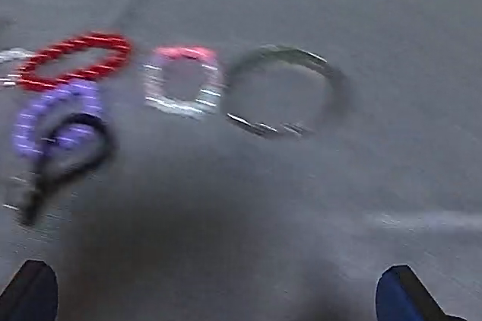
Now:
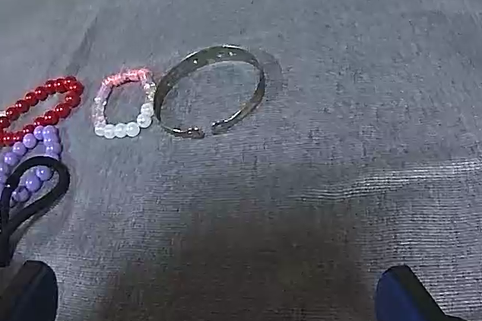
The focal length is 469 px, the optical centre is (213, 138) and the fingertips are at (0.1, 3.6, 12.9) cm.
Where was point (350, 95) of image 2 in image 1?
[417, 132]
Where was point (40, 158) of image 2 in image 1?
[84, 116]
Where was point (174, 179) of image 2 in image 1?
[239, 174]
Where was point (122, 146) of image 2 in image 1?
[180, 124]
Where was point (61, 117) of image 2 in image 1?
[104, 76]
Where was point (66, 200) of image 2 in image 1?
[111, 168]
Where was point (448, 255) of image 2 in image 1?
out of view
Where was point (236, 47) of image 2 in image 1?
[312, 55]
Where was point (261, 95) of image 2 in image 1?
[331, 110]
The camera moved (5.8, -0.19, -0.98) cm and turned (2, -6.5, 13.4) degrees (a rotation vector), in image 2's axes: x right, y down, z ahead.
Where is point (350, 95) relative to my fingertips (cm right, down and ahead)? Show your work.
Same point in image 1: (417, 132)
Lens distortion: too large to triangulate
Estimated depth ~ 21.5 cm
Right of the camera ~ 6.5 cm
Down from the camera ~ -2.0 cm
From the fingertips = (right, down, depth) - fingertips = (6.5, -2.0, 21.5) - (0.1, 3.6, 12.9) = (6.4, -5.6, 8.6) cm
Between the fingers? no
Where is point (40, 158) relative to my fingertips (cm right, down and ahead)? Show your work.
Same point in image 1: (84, 116)
Lens distortion: small
Without the rotation = (84, 116) rotated by (-2, 6.5, -13.4) degrees = (140, 156)
Shift in x = 140 - 40 = 100 px
Pixels from centre = 140 - 213 = -73 px
Depth = (focal length * move right - pixels from centre * move ahead) / shift = (469 * 5.8 - (-73) * (-0.98)) / 100 = (2720.2 - 71.54) / 100 = 2648.66 / 100 = 26.5 cm
Right of the camera ~ -10.3 cm
Down from the camera ~ 1.2 cm
From the fingertips = (right, down, depth) - fingertips = (-10.3, 1.2, 26.5) - (0.1, 3.6, 12.9) = (-10.4, -2.4, 13.6) cm
Between the fingers? no
